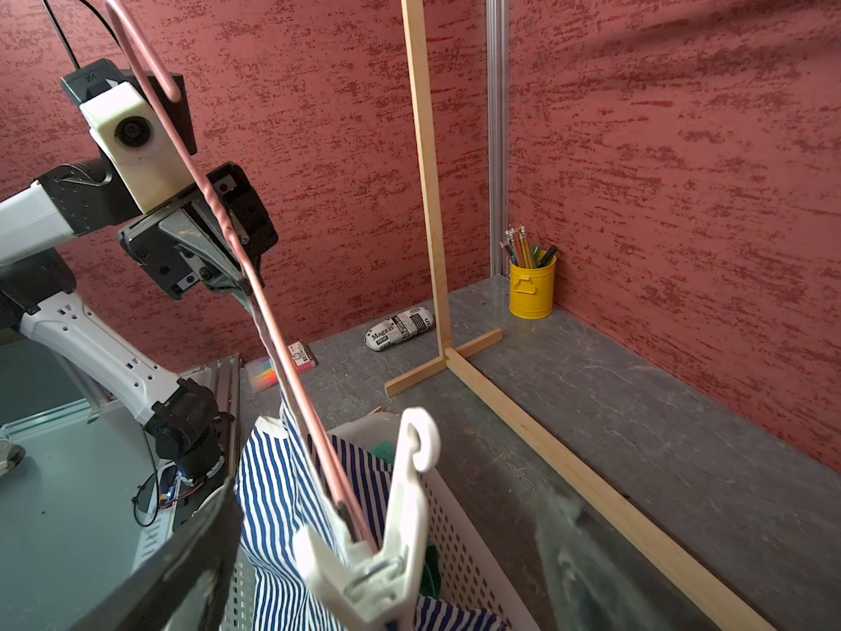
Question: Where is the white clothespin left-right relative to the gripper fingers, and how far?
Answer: 0.2 in to the left

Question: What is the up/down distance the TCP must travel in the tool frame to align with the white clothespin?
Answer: 0.4 in down

